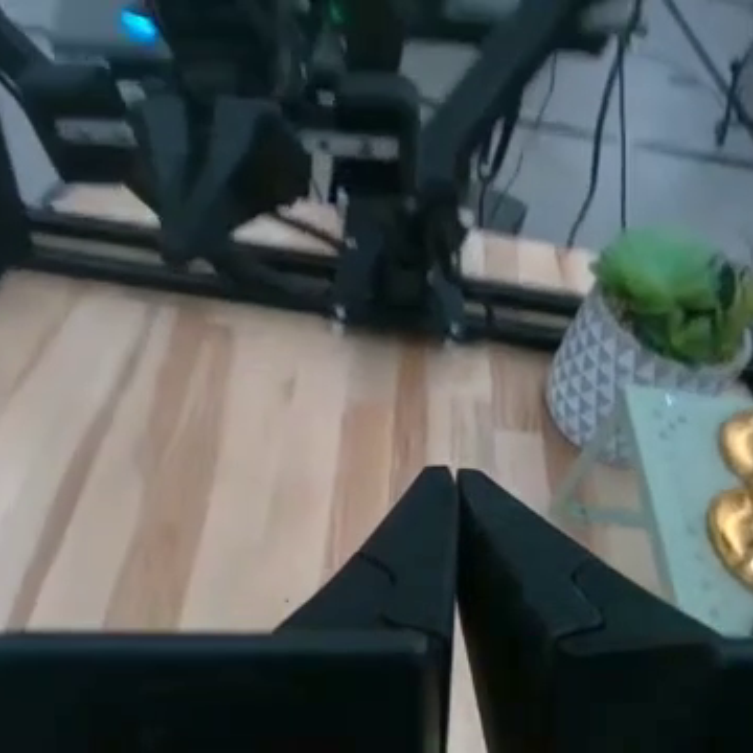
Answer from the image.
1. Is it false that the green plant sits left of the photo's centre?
yes
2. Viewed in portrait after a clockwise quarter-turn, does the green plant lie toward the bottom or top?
bottom
